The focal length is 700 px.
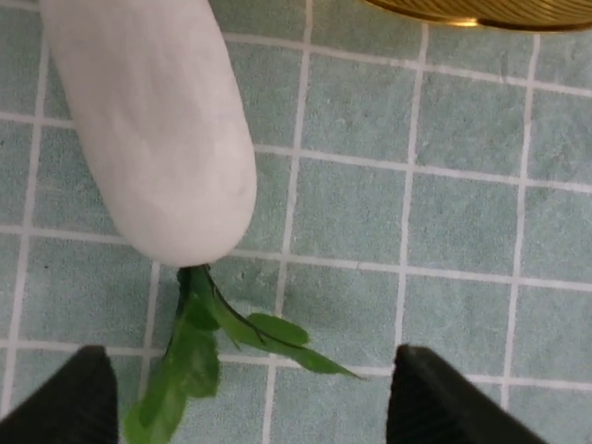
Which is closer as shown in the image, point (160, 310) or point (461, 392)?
point (461, 392)

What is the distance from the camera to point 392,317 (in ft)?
0.913

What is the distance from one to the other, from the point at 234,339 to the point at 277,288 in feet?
0.115

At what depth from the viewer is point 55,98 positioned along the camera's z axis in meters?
0.249

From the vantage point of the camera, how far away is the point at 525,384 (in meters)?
0.291

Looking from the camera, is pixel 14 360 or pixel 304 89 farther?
pixel 304 89

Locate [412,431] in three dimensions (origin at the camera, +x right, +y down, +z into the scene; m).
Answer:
(0.017, 0.031, 0.105)

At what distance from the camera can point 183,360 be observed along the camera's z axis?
25.1 centimetres

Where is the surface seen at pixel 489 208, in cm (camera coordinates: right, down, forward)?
(7.7, -0.5, 28.9)

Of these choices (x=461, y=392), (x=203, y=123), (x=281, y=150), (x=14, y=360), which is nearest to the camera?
(x=461, y=392)

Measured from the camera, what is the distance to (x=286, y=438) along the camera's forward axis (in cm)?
26.8

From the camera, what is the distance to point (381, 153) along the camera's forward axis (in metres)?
0.278

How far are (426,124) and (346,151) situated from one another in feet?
0.114

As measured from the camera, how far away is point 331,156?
0.272 meters

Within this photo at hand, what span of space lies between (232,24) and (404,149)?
0.082 m

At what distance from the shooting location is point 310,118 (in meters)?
0.270

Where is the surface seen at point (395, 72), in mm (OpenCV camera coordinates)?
(39, -59, 280)

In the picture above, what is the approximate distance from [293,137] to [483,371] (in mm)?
120

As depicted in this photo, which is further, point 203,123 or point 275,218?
point 275,218

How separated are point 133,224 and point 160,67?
4.9 cm

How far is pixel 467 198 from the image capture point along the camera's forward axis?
0.287 meters

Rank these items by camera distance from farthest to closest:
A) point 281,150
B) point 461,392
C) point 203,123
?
point 281,150, point 203,123, point 461,392

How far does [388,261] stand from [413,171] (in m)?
0.037
